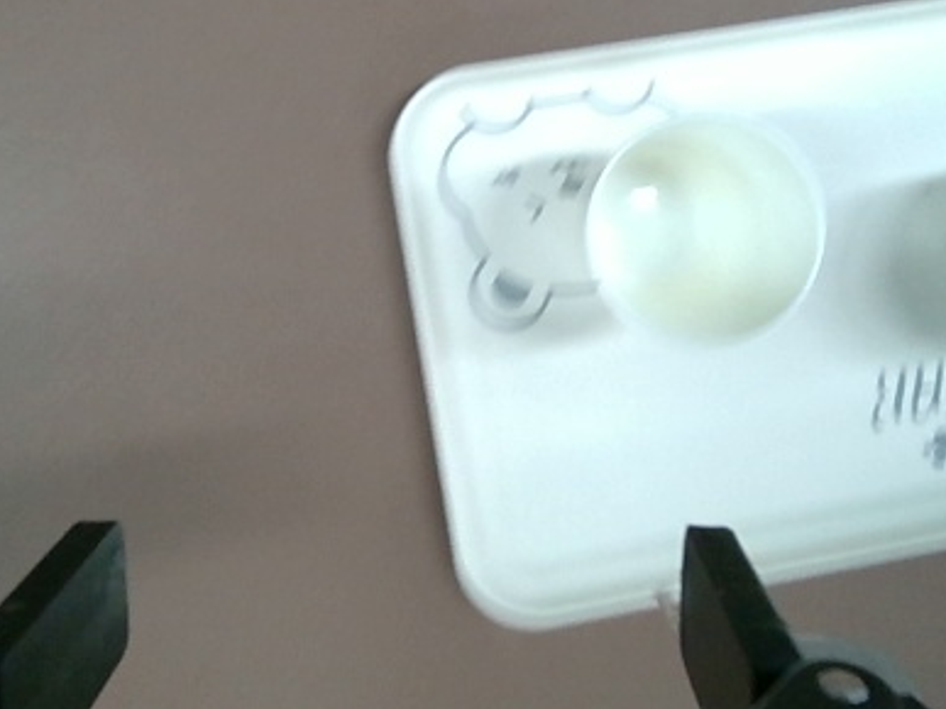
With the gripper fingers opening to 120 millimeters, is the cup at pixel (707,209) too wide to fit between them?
no
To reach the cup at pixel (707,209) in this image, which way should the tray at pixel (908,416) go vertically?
up
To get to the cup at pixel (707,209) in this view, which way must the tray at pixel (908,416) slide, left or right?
left
